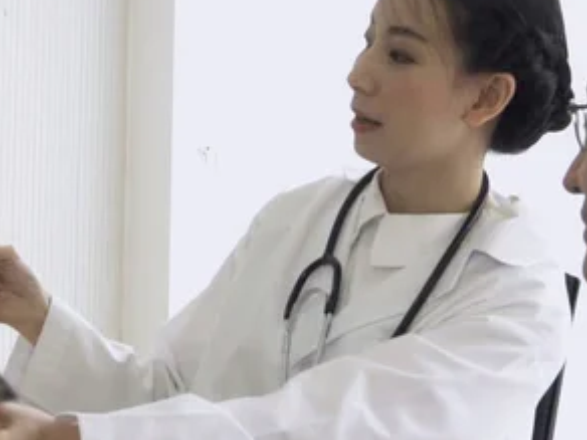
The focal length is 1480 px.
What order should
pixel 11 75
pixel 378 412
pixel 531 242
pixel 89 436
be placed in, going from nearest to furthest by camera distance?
pixel 89 436 → pixel 378 412 → pixel 531 242 → pixel 11 75

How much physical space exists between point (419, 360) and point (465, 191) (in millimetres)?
319

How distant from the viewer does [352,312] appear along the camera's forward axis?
66.1 inches

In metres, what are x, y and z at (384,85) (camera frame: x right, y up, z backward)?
(0.11, 0.16, -1.72)

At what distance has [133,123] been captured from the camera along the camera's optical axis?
3.29 metres

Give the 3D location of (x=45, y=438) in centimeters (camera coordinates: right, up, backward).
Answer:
(-19, -17, -111)

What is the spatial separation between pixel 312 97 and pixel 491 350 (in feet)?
5.29

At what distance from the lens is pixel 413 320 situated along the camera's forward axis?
5.39 ft

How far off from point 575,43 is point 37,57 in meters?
1.18

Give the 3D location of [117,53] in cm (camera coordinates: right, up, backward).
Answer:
(-39, 37, -327)

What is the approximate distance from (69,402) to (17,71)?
4.71 ft

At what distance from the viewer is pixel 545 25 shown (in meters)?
1.73

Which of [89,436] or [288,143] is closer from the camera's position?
[89,436]

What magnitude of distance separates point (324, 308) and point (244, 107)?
1600 millimetres

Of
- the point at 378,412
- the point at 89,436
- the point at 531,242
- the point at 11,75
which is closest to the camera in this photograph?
the point at 89,436

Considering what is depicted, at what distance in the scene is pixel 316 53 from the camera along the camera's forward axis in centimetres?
312

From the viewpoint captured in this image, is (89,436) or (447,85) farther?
(447,85)

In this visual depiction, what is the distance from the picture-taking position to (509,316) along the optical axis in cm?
162

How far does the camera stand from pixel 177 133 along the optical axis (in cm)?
320

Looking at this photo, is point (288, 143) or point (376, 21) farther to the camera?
point (288, 143)

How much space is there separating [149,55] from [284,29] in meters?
0.31

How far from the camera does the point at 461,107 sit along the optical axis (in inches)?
68.3

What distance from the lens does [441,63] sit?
1724 mm
